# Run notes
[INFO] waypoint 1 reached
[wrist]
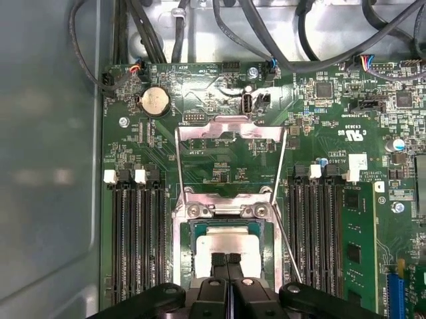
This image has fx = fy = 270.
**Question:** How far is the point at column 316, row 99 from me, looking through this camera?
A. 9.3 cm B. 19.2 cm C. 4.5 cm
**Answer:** B

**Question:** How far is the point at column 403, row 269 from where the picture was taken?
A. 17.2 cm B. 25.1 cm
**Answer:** A

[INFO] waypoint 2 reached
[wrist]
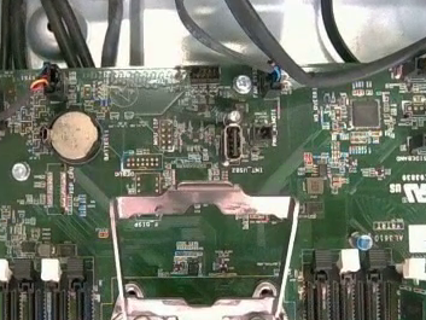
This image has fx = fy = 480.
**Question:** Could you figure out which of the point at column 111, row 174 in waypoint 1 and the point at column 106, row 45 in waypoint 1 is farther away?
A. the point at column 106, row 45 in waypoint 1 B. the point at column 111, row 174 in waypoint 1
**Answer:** A

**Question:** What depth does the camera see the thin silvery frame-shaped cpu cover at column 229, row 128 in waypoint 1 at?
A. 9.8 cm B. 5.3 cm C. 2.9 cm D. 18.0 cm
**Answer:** D

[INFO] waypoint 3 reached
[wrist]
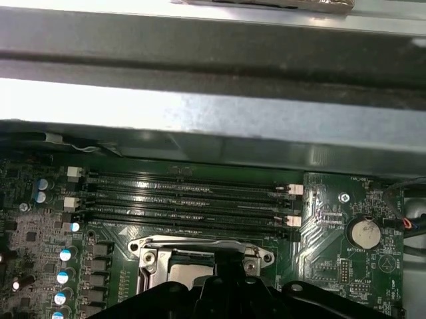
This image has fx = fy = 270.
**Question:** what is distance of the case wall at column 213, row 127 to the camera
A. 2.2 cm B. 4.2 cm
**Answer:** B

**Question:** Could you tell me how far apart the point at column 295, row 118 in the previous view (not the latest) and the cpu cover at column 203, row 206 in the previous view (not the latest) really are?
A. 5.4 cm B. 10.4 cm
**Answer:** A

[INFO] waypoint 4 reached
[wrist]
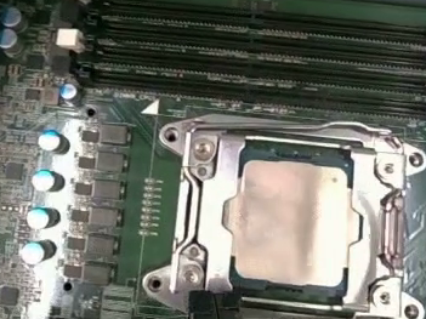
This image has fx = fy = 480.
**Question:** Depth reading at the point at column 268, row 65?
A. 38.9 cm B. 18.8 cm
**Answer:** B

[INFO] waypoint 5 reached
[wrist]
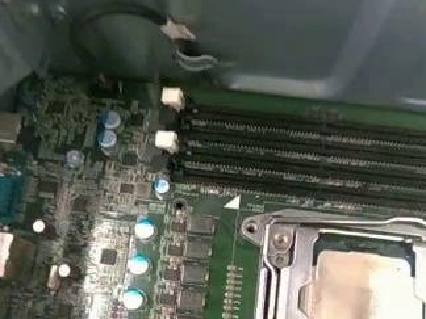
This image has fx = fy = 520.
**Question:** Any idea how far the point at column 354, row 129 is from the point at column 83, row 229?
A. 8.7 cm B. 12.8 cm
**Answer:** B

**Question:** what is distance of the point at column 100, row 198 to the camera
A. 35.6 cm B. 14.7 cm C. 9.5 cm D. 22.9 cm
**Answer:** D

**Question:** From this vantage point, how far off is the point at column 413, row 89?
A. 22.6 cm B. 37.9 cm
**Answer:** A

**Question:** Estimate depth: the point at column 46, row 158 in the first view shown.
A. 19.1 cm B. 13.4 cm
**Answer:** B

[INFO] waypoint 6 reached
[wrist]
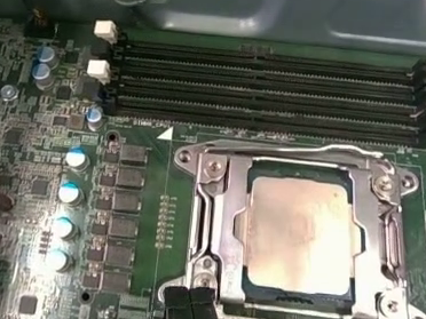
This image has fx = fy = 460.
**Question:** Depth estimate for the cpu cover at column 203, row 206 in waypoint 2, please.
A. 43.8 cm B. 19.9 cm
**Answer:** B

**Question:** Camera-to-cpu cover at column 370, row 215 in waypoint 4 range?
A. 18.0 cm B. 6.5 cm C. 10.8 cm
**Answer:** A

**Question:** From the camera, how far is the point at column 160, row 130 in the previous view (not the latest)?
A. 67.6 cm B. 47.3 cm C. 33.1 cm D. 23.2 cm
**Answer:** D

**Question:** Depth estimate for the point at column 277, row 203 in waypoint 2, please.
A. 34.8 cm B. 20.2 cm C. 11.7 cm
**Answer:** B

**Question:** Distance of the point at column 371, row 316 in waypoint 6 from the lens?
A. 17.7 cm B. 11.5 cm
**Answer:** A

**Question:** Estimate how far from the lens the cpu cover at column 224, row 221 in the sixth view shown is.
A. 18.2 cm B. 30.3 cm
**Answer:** A

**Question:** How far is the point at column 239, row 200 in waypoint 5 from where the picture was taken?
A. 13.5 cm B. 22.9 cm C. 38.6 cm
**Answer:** B

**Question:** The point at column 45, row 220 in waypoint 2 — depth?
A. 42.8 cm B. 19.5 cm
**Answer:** B

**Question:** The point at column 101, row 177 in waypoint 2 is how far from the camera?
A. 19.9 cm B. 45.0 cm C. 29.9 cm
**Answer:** A

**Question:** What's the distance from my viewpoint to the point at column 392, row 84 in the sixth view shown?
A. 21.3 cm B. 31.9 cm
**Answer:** A

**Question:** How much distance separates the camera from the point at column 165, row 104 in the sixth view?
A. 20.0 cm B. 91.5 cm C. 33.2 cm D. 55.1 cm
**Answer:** A

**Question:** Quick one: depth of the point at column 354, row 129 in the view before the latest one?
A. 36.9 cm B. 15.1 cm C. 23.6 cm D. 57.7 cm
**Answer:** C

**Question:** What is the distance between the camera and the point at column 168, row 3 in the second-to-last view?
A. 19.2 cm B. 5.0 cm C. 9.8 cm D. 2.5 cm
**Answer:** A

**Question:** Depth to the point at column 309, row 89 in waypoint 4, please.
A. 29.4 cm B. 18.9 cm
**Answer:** B

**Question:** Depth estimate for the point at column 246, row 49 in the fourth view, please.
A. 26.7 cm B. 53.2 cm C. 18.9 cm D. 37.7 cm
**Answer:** C

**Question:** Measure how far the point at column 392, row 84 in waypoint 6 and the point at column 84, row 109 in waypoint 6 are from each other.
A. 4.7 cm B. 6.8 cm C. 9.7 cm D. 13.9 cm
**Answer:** D

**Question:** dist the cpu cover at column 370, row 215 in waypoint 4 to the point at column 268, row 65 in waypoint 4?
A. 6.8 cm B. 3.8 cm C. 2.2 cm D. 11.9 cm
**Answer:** A

